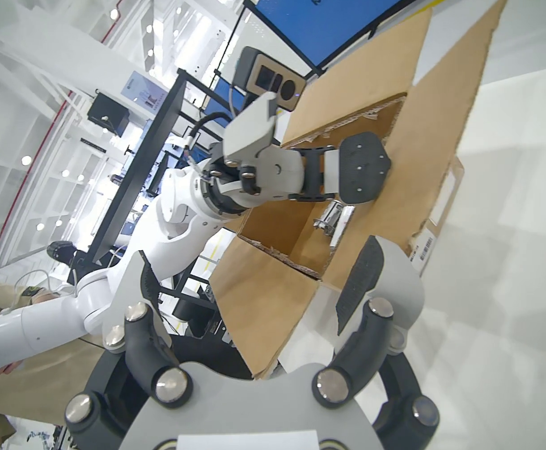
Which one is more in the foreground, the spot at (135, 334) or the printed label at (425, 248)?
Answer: the spot at (135, 334)
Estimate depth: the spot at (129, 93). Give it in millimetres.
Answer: 3315 millimetres
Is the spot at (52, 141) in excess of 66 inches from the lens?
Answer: yes
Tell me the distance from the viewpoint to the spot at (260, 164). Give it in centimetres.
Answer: 18.0 centimetres
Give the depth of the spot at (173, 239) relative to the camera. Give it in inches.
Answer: 11.7 inches
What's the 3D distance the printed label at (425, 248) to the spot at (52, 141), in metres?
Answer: 6.071 metres
